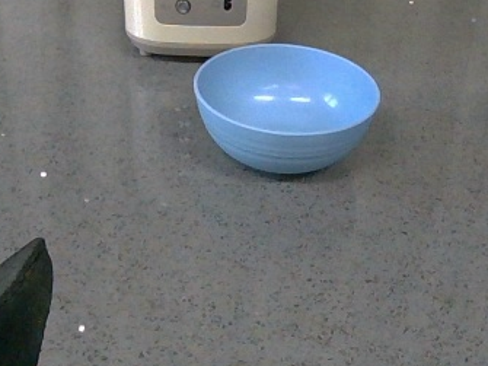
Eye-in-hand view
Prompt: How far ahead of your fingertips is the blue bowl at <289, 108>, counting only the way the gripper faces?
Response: roughly 35.3 centimetres

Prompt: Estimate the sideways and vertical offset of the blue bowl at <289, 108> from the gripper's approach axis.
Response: 3.7 centimetres right, 15.1 centimetres down

